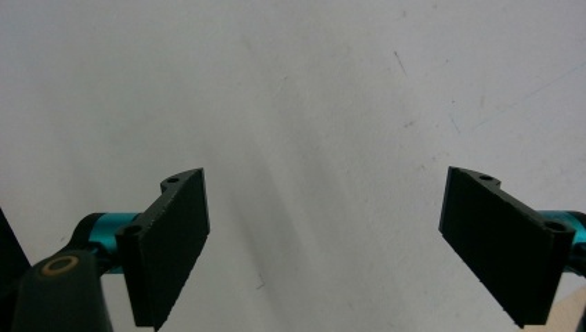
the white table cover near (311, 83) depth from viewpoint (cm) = 18.1
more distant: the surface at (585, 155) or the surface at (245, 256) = surface at (585, 155)
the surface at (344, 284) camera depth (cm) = 17.5
